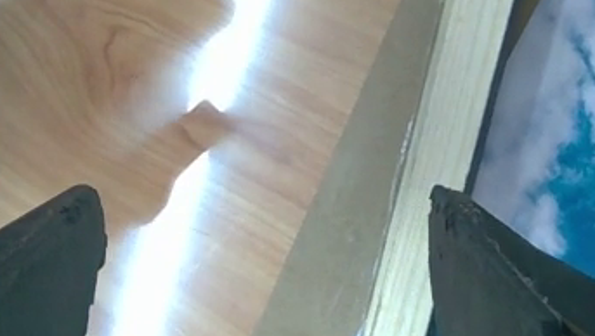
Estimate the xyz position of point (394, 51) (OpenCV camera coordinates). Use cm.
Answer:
(3.0, -3.6, 22.8)

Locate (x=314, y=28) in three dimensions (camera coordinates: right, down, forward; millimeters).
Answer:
(6, -46, 241)

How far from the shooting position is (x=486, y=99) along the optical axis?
19.2 centimetres

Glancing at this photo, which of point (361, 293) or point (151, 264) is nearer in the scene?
point (361, 293)

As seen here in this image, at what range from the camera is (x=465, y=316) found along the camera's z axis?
0.114 metres

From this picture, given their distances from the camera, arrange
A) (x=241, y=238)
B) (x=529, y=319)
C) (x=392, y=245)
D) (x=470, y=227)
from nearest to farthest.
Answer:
(x=529, y=319) < (x=470, y=227) < (x=392, y=245) < (x=241, y=238)

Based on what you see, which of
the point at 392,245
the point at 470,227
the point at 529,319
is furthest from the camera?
the point at 392,245

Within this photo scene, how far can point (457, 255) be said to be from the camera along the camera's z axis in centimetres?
11.9

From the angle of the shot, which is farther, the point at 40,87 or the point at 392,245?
the point at 40,87

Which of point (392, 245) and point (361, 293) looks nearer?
point (392, 245)

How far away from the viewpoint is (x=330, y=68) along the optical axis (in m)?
0.240

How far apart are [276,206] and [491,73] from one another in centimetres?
9.4

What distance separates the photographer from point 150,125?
27.6cm

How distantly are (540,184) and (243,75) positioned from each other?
104 millimetres

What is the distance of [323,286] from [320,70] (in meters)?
0.071

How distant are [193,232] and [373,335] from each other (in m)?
0.087

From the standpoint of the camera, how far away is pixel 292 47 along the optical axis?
246 mm

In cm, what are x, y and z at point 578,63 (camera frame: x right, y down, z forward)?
(7.7, -2.9, 20.2)

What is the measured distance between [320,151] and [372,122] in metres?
0.022

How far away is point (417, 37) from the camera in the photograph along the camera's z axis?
223 millimetres

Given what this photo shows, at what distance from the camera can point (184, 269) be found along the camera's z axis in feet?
0.900

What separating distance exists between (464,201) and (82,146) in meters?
0.197

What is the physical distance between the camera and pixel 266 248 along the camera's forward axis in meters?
0.258
